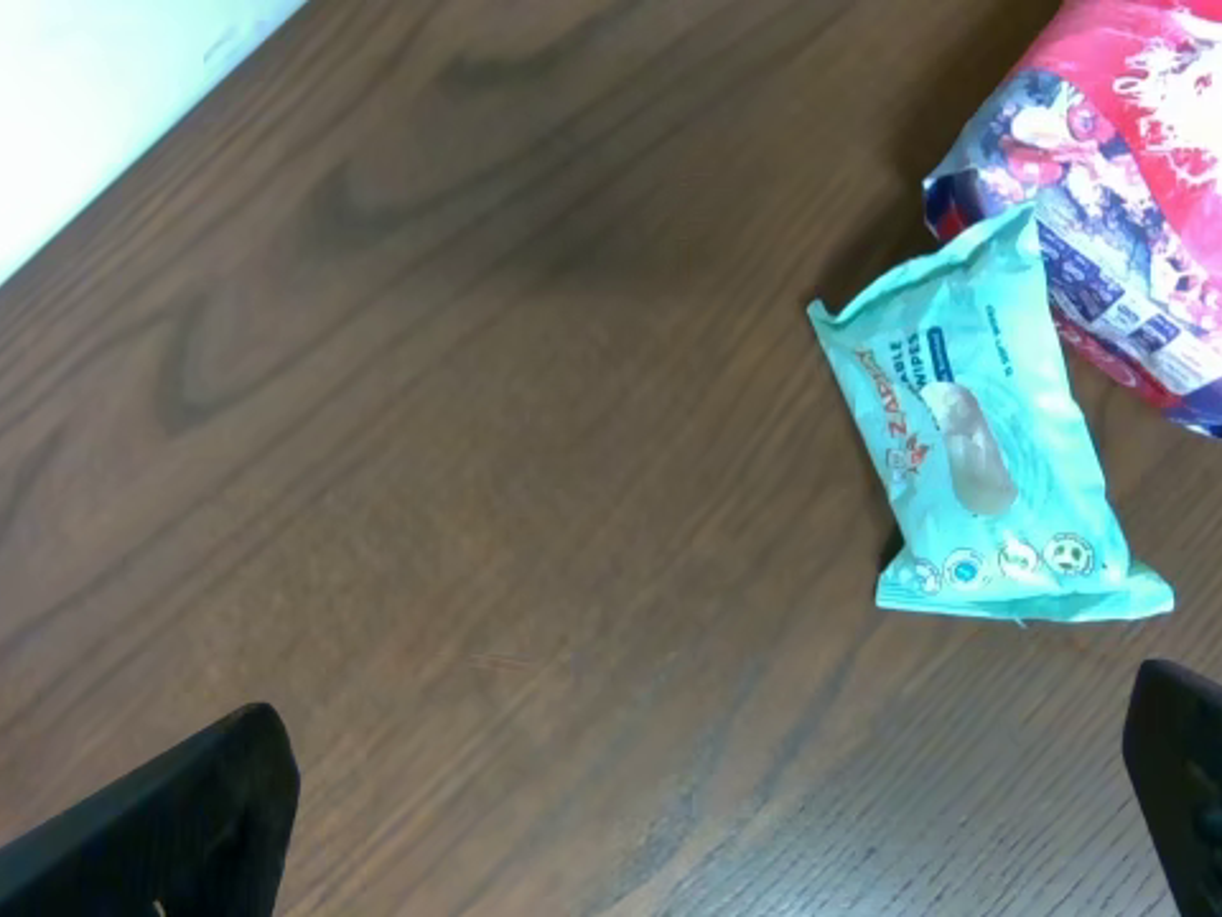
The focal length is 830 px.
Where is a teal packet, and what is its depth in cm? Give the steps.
Position in the image: (938, 345)
Endpoints: (902, 266), (1031, 617)
Size in the image = sqrt((1031 - 902)**2 + (617 - 266)**2) = 374 px
True size ~ 11.6 cm
Distance = focal length * true size / size in the image = 830 * 11.6 / 374 = 25.7 cm
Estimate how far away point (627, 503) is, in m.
0.295
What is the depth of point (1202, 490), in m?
0.273
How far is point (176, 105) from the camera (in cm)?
33.4
